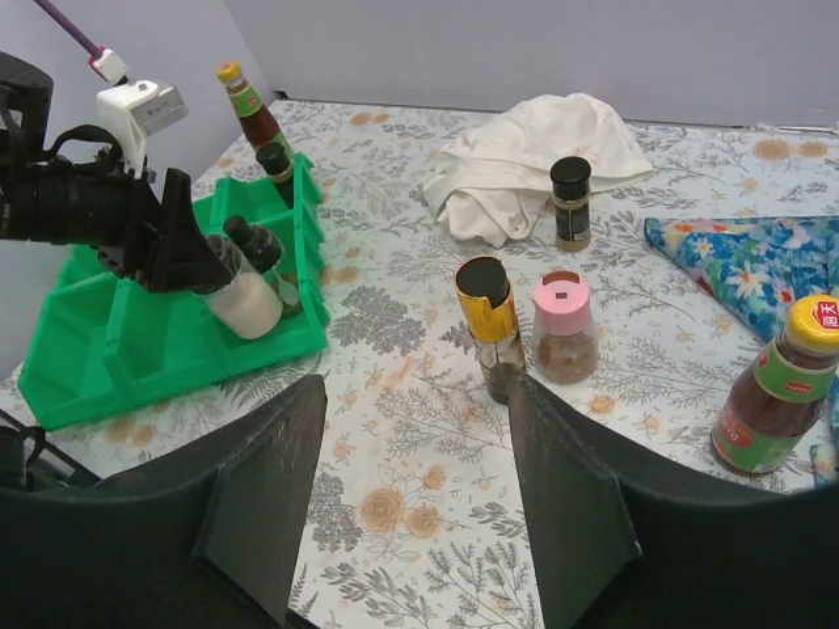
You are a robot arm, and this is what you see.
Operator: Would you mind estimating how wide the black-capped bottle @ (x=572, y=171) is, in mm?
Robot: 35 mm
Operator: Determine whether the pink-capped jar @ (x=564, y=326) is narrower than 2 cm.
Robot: no
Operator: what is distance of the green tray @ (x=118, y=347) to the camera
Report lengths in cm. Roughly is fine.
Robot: 58 cm
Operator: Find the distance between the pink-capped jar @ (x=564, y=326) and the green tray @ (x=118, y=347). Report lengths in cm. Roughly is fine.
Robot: 49 cm
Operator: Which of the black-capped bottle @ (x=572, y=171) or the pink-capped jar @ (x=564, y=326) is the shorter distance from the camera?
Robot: the pink-capped jar
